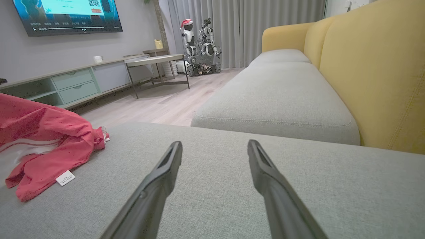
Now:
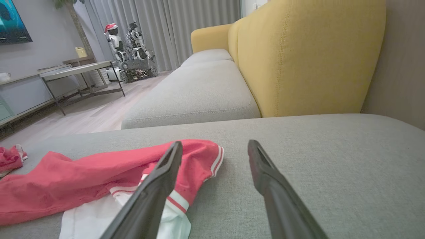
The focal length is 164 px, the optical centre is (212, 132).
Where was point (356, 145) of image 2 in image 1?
out of view
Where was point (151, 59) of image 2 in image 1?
[218, 55]
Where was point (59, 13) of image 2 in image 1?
[146, 8]
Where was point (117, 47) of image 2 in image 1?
[188, 41]
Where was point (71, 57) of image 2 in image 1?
[150, 48]
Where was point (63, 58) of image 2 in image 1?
[144, 48]
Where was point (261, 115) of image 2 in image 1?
[362, 141]
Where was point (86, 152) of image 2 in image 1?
[165, 148]
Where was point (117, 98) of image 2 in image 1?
[182, 89]
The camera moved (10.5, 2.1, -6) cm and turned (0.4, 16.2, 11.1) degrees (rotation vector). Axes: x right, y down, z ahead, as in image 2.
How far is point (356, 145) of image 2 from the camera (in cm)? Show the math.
Match in image 1: out of view, so can't triangulate
Depth ≈ 28.0 cm
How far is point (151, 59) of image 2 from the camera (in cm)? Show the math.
Match in image 1: (218, 55)
Lens distortion: small
With the camera's turn undone = (218, 55) rotated by (-0.4, -16.2, -11.1) degrees = (155, 58)
Shift in x = 155 − 151 = 4 px, too small to triangulate
Depth ≈ 315.3 cm
